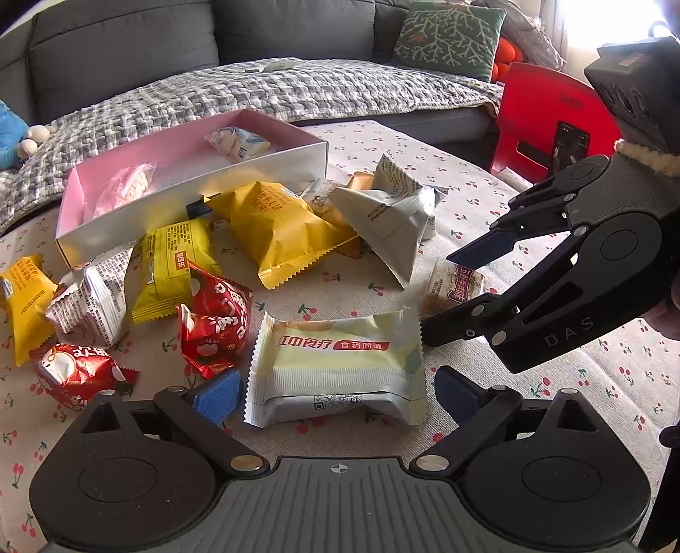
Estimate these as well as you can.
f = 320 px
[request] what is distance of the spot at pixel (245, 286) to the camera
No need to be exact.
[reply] around 8 inches
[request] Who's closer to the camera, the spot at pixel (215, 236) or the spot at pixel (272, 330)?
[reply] the spot at pixel (272, 330)
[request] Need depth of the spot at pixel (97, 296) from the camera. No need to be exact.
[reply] around 6 inches
